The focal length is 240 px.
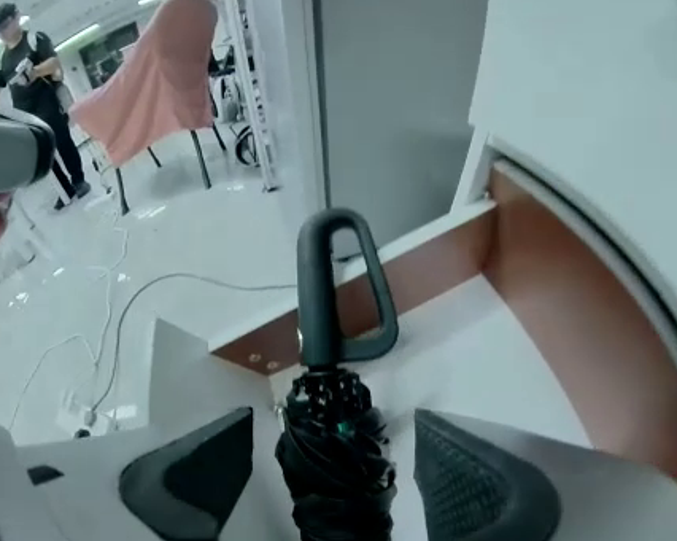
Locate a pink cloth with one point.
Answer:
(154, 81)

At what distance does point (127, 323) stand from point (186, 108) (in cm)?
95.0

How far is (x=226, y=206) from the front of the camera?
997 mm

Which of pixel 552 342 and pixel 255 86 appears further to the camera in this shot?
pixel 255 86

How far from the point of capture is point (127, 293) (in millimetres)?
670

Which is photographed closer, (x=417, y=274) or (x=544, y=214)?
(x=544, y=214)

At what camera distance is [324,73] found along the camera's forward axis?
1.167 ft

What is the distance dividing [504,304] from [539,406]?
0.107 metres

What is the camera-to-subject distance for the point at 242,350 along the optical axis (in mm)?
200

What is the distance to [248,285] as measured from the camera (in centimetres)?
68.7

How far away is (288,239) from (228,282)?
0.819 ft

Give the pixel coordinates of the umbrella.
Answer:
(339, 524)

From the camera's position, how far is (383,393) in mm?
210

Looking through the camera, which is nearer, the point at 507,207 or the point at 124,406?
the point at 507,207

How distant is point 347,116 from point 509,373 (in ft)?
1.567

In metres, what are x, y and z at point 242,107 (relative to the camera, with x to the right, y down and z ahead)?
(-0.933, -1.644, 2.098)

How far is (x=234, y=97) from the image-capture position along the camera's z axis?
2.013 m

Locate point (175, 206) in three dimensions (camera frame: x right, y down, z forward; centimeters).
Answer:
(-79.2, -33.2, 103.8)

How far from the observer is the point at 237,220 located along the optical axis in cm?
91.6
